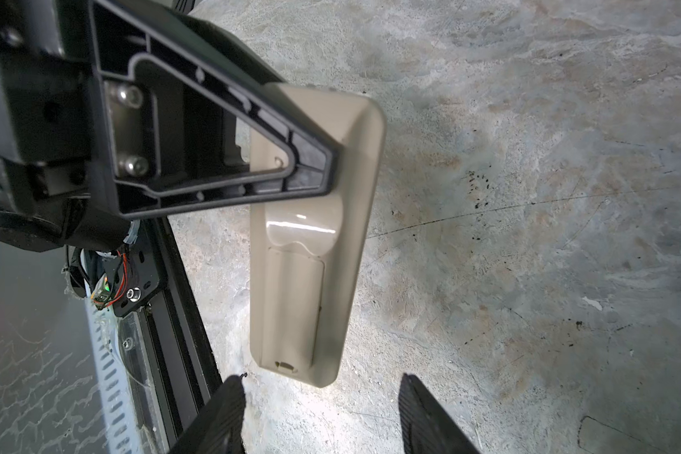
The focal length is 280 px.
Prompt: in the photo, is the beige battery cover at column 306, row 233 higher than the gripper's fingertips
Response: yes

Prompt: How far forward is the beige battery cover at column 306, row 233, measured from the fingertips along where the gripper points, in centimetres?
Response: 3.2cm

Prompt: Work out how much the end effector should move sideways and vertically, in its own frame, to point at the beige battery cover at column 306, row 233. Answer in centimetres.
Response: left 0.3cm; up 4.0cm

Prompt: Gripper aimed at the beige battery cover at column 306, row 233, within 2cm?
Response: no

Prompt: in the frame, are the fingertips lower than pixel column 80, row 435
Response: no

